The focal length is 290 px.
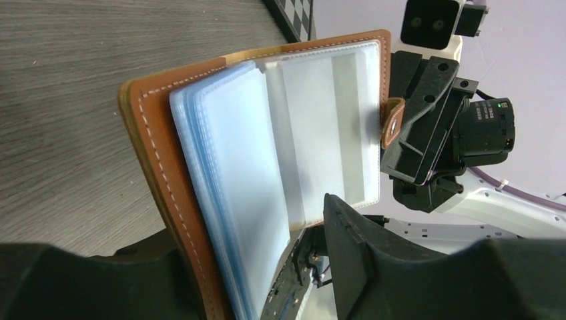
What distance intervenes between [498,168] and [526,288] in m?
0.823

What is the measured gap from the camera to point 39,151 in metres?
0.167

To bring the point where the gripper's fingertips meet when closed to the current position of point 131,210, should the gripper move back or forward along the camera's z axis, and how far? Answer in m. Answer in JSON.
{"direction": "forward", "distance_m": 0.072}

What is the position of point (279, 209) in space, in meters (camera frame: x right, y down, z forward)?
(-0.001, 0.024, 0.139)

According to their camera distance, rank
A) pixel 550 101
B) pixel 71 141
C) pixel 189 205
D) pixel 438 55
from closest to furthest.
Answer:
1. pixel 189 205
2. pixel 71 141
3. pixel 438 55
4. pixel 550 101

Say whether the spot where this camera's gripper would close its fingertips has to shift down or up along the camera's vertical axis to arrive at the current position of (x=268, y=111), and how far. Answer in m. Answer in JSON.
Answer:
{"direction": "up", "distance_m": 0.040}

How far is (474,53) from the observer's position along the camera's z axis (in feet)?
2.020

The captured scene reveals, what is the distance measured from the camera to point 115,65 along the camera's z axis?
21.3cm

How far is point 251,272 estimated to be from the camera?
0.101m

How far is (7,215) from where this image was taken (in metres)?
0.153

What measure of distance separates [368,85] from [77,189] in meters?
0.189

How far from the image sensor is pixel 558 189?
662mm

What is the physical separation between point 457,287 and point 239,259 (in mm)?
68

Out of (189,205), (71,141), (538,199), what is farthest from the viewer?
(538,199)

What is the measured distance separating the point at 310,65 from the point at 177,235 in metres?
0.092

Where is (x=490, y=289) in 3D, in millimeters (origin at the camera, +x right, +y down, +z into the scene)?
(24, 15, 33)

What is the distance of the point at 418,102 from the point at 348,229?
15.7cm

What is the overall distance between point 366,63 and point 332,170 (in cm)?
5.5

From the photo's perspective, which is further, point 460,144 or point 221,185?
point 460,144

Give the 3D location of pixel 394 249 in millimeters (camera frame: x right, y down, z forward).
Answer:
(28, 22, 71)

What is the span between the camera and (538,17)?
21.97 inches

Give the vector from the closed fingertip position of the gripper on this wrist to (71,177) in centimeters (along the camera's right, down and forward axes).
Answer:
(-13.2, -0.8, 3.3)

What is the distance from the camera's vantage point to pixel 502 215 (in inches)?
14.06

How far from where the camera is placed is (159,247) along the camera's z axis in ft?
0.249

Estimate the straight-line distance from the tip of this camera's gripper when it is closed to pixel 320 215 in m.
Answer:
0.027

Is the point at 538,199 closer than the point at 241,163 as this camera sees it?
No

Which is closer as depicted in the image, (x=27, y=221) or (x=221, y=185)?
(x=221, y=185)
